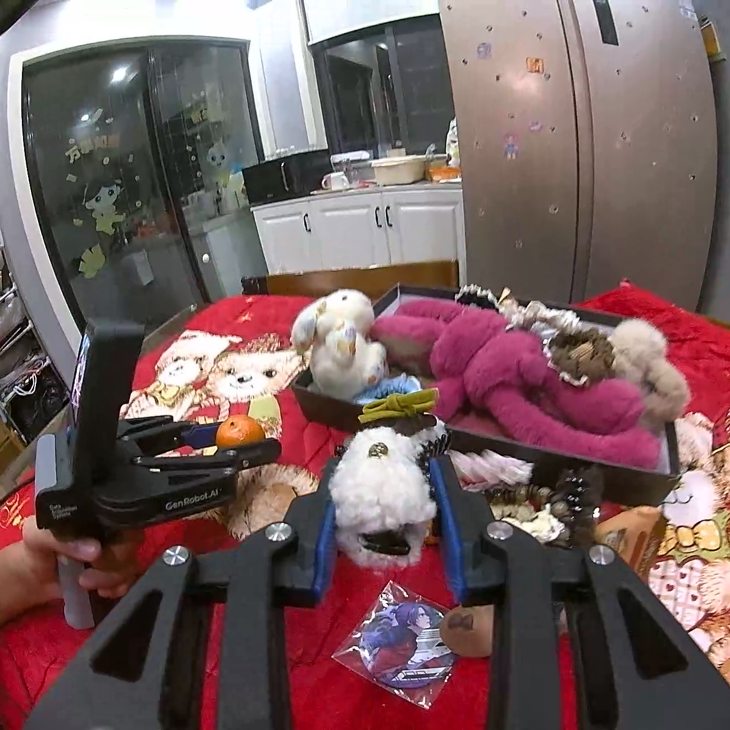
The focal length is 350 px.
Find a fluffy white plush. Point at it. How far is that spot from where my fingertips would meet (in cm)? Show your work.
Where the fingertips would meet: at (391, 470), depth ≈ 12.9 cm
Fluffy white plush: at (377, 492), depth ≈ 9.6 cm
Ahead = object depth - fingertip depth = 9.6 - 12.9 = -3.3 cm
Right of the fingertips ≈ -0.4 cm
Down from the fingertips ≈ -0.3 cm
Straight-line distance = sqrt(ahead^2 + right^2 + down^2) = sqrt((-3.3)^2 + (-0.4)^2 + (-0.3)^2) = 3.3 cm
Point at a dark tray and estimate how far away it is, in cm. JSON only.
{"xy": [627, 485], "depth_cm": 18.0}
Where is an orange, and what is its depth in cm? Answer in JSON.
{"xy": [240, 429], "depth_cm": 23.2}
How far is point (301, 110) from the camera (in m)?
1.684
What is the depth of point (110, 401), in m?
0.126
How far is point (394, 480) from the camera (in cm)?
9.9
